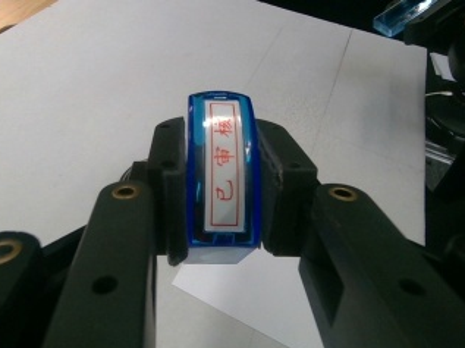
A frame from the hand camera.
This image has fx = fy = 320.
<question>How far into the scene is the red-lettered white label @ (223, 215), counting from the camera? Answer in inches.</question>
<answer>3.9 in</answer>
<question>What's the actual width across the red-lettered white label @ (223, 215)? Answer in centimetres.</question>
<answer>1.2 cm</answer>
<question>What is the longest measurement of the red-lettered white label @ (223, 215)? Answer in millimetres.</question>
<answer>43 mm</answer>
